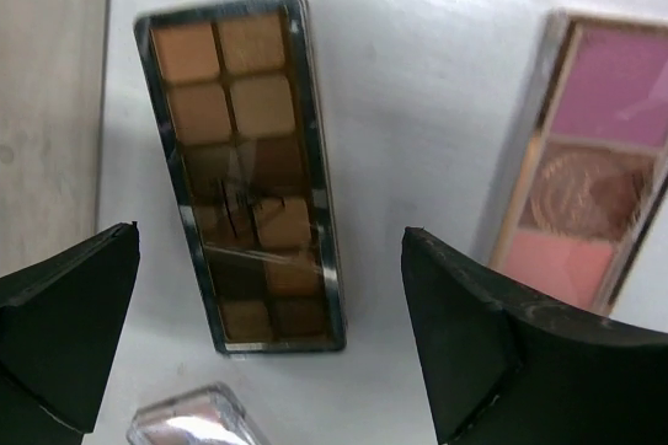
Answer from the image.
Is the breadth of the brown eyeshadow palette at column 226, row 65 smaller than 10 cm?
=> Yes
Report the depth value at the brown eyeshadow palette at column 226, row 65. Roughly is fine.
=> 15 cm
